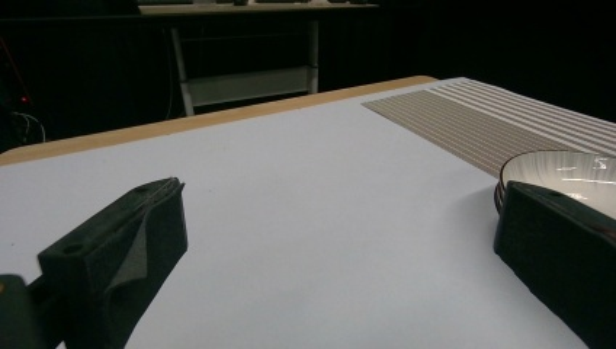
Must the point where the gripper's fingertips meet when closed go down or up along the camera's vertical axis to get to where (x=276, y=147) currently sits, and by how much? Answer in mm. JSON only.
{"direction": "up", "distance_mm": 42}

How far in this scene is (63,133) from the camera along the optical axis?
1.48 meters

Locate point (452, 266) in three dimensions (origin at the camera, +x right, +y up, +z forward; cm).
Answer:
(11.2, -7.1, 24.4)

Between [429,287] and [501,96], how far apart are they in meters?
0.48

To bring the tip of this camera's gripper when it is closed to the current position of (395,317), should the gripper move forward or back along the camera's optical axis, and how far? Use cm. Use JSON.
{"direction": "forward", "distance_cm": 9.3}

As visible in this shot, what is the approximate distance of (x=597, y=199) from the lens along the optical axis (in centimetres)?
29.9

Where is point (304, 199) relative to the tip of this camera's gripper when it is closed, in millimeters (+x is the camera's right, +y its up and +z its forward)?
(-14, -17, 198)

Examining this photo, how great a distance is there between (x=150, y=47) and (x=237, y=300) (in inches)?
63.26

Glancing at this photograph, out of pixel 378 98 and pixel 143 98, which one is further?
pixel 143 98

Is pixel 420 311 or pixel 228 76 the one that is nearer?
pixel 420 311

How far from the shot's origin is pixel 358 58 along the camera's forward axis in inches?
74.31

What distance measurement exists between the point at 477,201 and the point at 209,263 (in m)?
0.26

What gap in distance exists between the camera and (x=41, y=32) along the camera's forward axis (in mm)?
936

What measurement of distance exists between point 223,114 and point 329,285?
0.37m

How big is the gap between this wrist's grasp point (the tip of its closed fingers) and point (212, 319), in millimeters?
143

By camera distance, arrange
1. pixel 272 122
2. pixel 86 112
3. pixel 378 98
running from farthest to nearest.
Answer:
pixel 86 112
pixel 378 98
pixel 272 122

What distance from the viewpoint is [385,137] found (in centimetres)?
42.7

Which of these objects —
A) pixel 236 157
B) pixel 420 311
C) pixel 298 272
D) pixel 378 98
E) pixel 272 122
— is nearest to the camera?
pixel 420 311

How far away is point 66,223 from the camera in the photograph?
27.7 centimetres

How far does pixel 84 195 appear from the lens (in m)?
0.31

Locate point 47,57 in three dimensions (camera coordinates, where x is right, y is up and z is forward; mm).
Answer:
(-1107, 498, 1326)

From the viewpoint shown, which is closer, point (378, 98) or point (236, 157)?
point (236, 157)

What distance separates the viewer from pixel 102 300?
0.06 m

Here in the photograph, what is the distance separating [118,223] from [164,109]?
5.892ft

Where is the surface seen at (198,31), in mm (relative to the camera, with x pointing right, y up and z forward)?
(-537, 700, 1530)

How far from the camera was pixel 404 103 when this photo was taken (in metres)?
0.53

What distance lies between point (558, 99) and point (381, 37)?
37.65 inches
